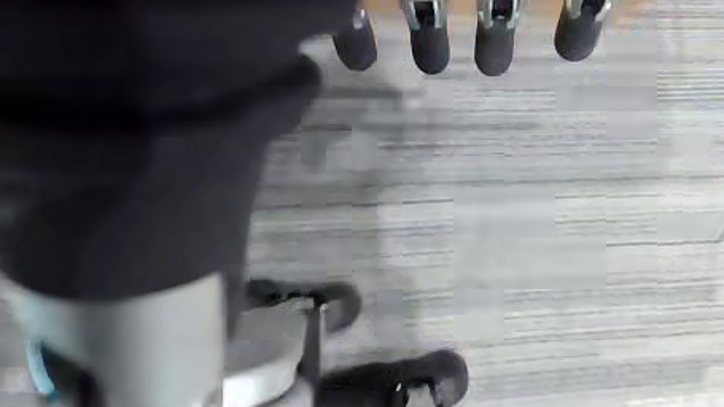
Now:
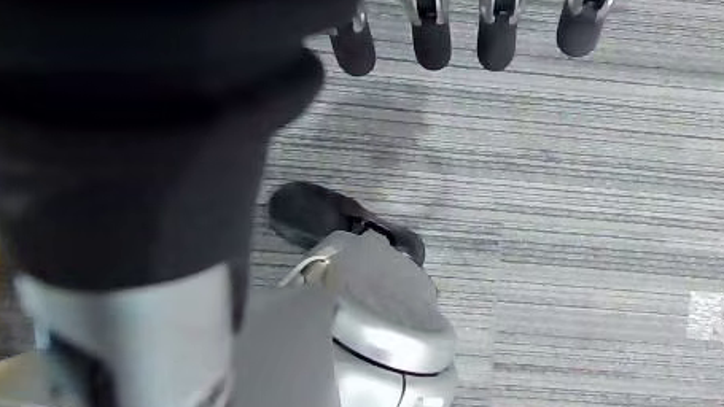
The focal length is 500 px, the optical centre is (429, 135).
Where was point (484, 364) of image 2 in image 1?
out of view
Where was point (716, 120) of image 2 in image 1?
[636, 225]
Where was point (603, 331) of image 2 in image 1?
out of view
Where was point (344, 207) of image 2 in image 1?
hidden
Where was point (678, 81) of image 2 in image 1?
[596, 191]
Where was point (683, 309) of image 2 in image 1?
out of view
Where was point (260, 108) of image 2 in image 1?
on the gripper
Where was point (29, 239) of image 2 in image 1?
on the gripper
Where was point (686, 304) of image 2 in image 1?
out of view
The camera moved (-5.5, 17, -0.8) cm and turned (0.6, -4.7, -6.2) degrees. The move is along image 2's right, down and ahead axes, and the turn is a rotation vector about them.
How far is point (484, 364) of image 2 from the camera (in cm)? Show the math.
Match in image 1: out of view, so can't triangulate
Depth by eye ≈ 56.9 cm
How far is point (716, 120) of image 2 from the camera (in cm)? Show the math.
Match in image 1: (636, 225)
Lens distortion: small
Corrected for the turn = (636, 225) rotated by (-0.6, 4.7, 6.2) degrees = (674, 259)
Disparity in y = 259 - 120 = 139 px
Pixels from centre = 259 - 135 = 124 px
Depth = (focal length · move down - pixels from centre · move ahead) / disparity = (500 · 17 - 124 · (-0.8)) / 139 = (8500 - (-99.2)) / 139 = 8599.2 / 139 = 61.9 cm
